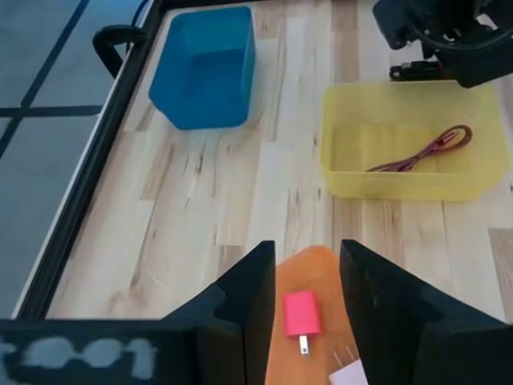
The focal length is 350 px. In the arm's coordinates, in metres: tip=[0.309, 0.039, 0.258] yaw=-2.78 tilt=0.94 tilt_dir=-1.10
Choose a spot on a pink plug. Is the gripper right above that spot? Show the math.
Pink plug: pixel (301, 319)
Spot straight below the gripper: (331, 367)
Offset right in the image: about -0.024 m
Offset up in the image: about 0.038 m
Image right, in the arm's axes = (cos(yaw), sin(yaw)) = (cos(-2.78), sin(-2.78)) = (-0.935, -0.354)
Image up, in the arm's axes = (-sin(yaw), cos(yaw)) = (0.354, -0.935)
Move = offset right * image right + offset up * image up = -0.024 * (-0.935, -0.354) + 0.038 * (0.354, -0.935) = (0.036, -0.027) m
Target = tip + move = (0.309, 0.039) + (0.036, -0.027) = (0.345, 0.012) m
Length of the move = sqrt(0.036^2 + (-0.027)^2) = 0.045 m
Lined up (within 0.02 m)? 0.045 >= 0.02, so no
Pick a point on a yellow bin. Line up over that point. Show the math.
Yellow bin: pixel (387, 118)
Spot straight below the gripper: (331, 367)
Offset right in the image: about 0.093 m
Offset up in the image: about 0.283 m
Image right, in the arm's axes = (cos(yaw), sin(yaw)) = (cos(-2.78), sin(-2.78)) = (-0.935, -0.354)
Image up, in the arm's axes = (-sin(yaw), cos(yaw)) = (0.354, -0.935)
Move = offset right * image right + offset up * image up = 0.093 * (-0.935, -0.354) + 0.283 * (0.354, -0.935) = (0.013, -0.298) m
Target = tip + move = (0.309, 0.039) + (0.013, -0.298) = (0.322, -0.259) m
Length of the move = sqrt(0.013^2 + (-0.298)^2) = 0.298 m
Lined up before the move (within 0.02 m)? 0.298 >= 0.02, so no
